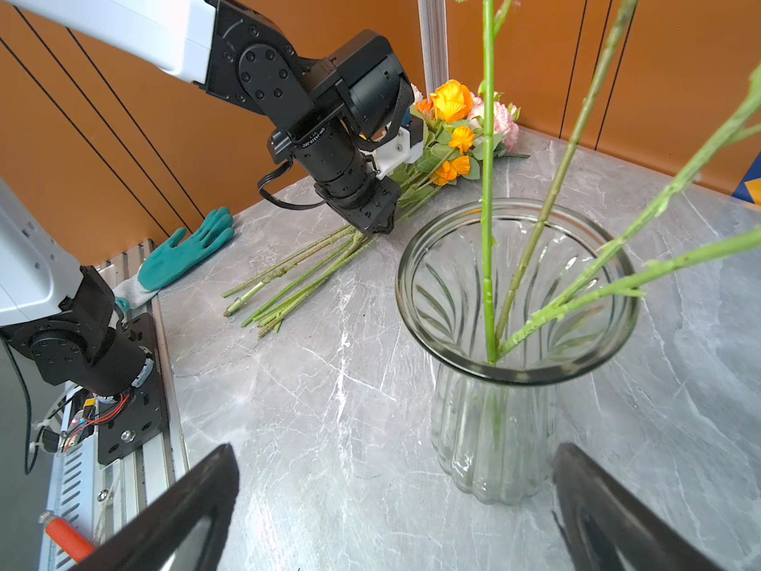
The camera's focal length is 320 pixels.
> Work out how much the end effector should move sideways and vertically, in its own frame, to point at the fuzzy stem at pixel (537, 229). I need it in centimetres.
7.0 right, then 3.7 up
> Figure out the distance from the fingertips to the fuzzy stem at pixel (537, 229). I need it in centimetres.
12.1
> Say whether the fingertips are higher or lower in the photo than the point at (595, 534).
higher
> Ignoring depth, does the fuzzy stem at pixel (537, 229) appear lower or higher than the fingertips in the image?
higher
